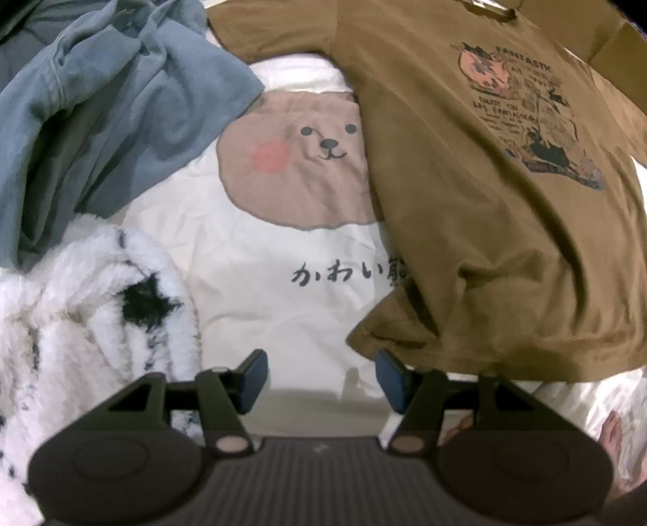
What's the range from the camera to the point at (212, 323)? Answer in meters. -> Approximately 0.238 m
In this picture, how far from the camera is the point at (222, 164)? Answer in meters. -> Approximately 0.275 m
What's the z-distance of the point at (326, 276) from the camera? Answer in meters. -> Approximately 0.256 m
